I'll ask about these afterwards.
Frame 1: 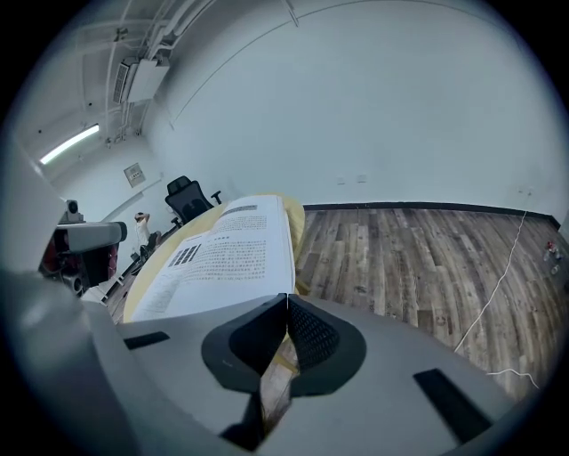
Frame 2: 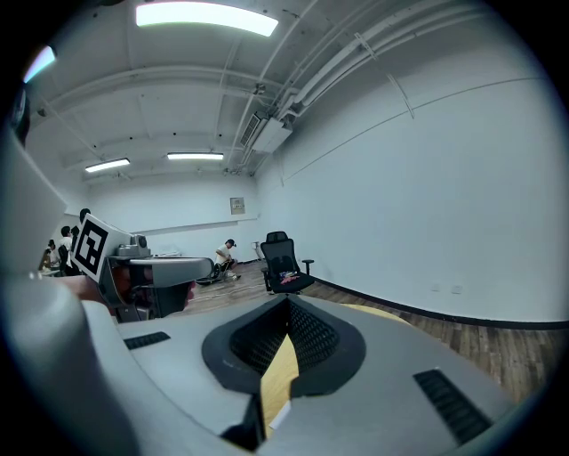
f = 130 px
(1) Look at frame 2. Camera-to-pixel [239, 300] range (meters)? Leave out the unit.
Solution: 1.97
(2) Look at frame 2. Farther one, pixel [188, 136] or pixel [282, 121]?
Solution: pixel [188, 136]
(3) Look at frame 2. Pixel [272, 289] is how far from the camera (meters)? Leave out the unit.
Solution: 1.44
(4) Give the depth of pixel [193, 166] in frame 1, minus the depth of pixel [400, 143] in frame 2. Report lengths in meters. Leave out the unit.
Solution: 1.14
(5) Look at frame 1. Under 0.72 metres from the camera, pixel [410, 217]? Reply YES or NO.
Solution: NO
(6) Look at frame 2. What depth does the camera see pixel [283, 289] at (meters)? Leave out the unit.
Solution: 1.38
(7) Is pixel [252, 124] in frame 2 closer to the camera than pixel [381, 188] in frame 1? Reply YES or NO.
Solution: NO
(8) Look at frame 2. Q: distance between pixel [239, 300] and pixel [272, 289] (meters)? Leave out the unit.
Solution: 0.94
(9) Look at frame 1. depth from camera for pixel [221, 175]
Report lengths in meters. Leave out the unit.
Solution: 2.02
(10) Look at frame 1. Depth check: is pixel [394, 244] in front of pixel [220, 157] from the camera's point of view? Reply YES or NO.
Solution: YES
